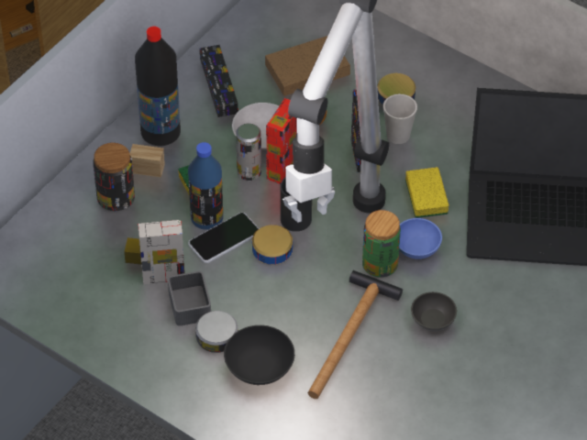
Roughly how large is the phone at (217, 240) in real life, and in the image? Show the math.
True size ≈ 14.3 cm
Endpoints: (195, 253), (252, 221)
Size in the image = √((252 − 195)² + (253 − 221)²) = 65 px
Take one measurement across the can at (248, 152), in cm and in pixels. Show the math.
True size ≈ 5.0 cm
Endpoints: (237, 152), (260, 152)
Size in the image = 260 − 237 = 23 px
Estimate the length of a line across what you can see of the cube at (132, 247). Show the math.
True size ≈ 5.1 cm
Endpoints: (132, 238), (132, 263)
Size in the image = 263 − 238 = 25 px
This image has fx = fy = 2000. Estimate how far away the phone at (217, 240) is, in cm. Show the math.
Depth = focal length × true size / size in the image = 2000 × 14.3 / 65 = 440.0 cm
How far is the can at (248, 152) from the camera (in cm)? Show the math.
Depth = focal length × true size / size in the image = 2000 × 5.0 / 23 = 434.8 cm
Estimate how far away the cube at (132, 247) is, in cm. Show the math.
Depth = focal length × true size / size in the image = 2000 × 5.1 / 25 = 408.0 cm
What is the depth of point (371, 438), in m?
3.88
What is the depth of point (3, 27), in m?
5.73
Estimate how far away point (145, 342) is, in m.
4.03
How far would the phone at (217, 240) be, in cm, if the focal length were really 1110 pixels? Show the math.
Depth = focal length × true size / size in the image = 1110 × 14.3 / 65 = 244.2 cm
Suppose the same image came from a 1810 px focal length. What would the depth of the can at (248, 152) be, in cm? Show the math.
Depth = focal length × true size / size in the image = 1810 × 5.0 / 23 = 393.5 cm
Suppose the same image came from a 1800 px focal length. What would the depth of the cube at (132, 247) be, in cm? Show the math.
Depth = focal length × true size / size in the image = 1800 × 5.1 / 25 = 367.2 cm
